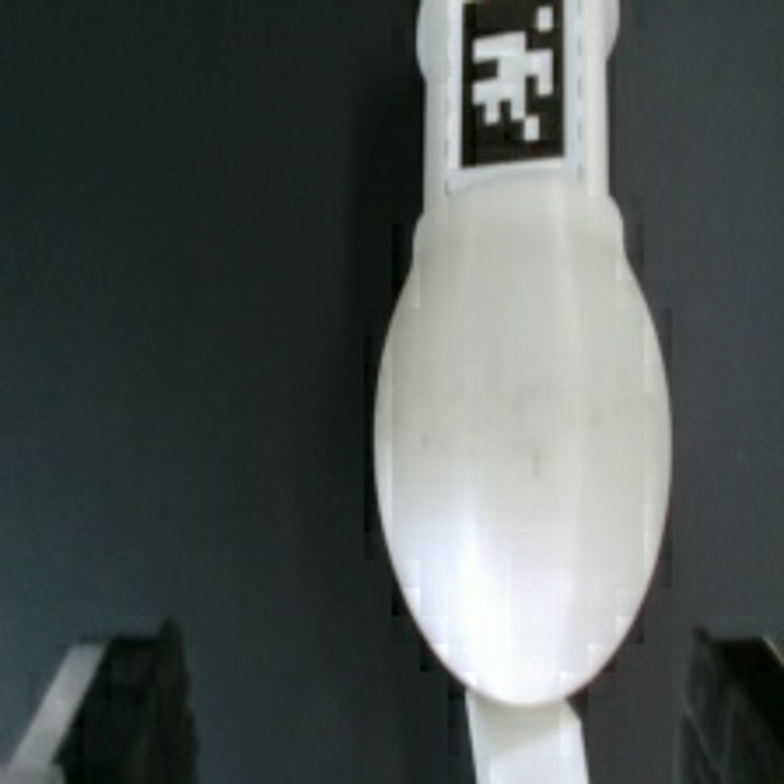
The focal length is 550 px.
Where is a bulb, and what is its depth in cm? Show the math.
Position in the image: (526, 421)
Edge pixels: (379, 392), (666, 392)
Span in pixels = 666 - 379 = 287 px
Real span ≈ 5.3 cm
Depth = focal length * real span / span in pixels = 550 * 5.3 / 287 = 10.2 cm
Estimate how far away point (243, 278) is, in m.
0.148
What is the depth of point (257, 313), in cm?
14.8
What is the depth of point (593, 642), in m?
0.100
